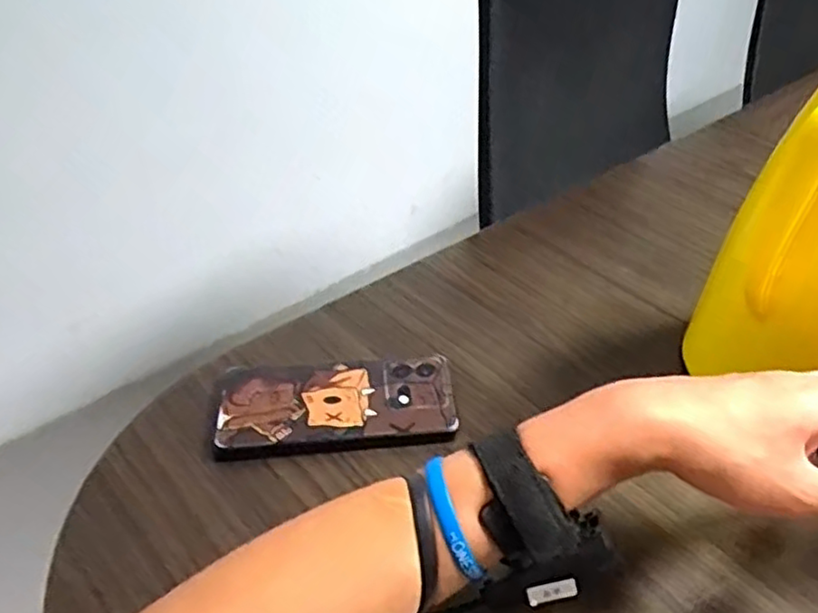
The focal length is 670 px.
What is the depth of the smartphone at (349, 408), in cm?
47.6
